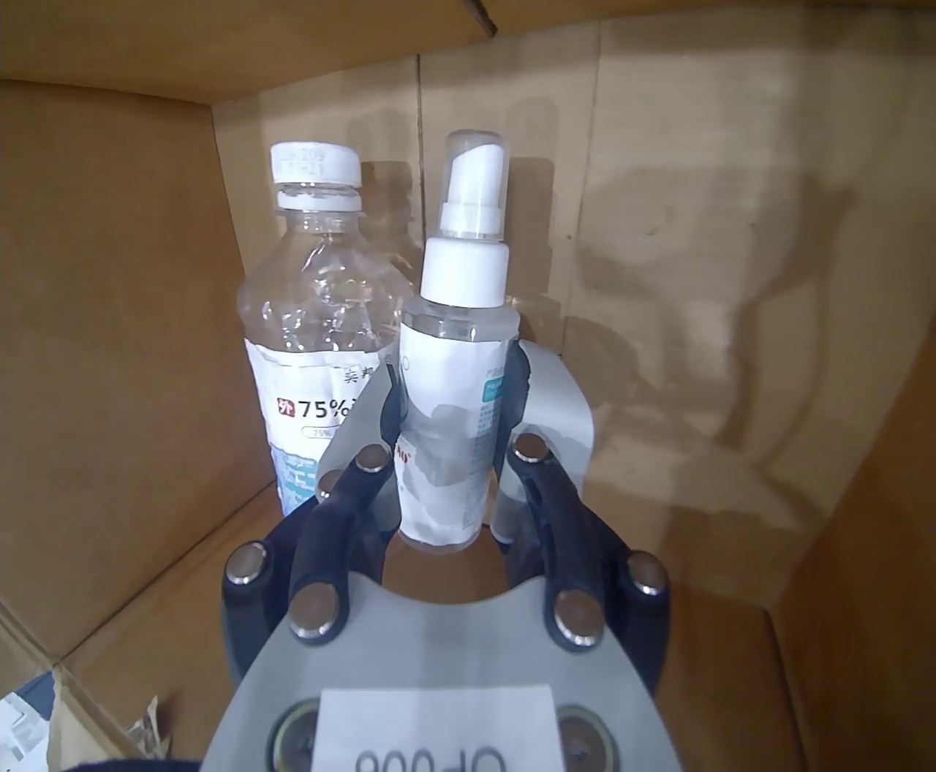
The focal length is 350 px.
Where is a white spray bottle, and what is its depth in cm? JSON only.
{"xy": [456, 330], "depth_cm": 9.5}
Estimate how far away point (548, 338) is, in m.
0.140
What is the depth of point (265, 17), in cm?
8.7
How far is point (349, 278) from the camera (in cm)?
12.3
